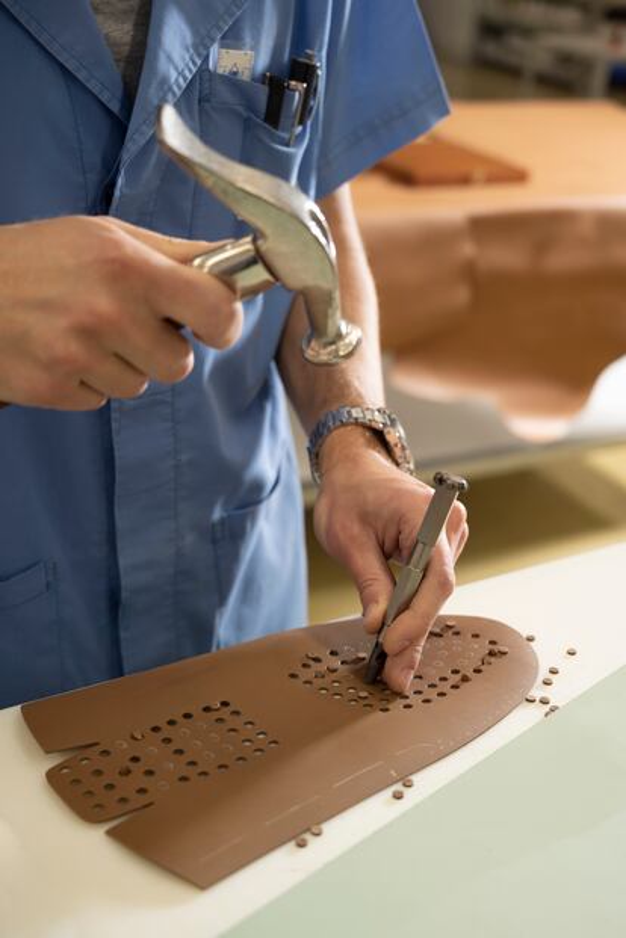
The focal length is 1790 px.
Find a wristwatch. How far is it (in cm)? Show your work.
Location: (365, 420)
Edge pixels: (312, 432), (405, 435)
Apparent size = √((405 - 312)² + (435 - 432)²) = 93 px
True size ≈ 6.4 cm
Distance = focal length · true size / apparent size = 1790 · 6.4 / 93 = 123.2 cm
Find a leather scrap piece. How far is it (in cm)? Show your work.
Location: (268, 739)
Edge pixels: (55, 789), (536, 671)
Apparent size = √((536 - 55)² + (789 - 671)²) = 495 px
True size ≈ 29.7 cm
Distance = focal length · true size / apparent size = 1790 · 29.7 / 495 = 107.4 cm
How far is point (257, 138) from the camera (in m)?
1.197
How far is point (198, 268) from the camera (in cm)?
93.4
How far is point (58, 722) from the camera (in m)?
1.066
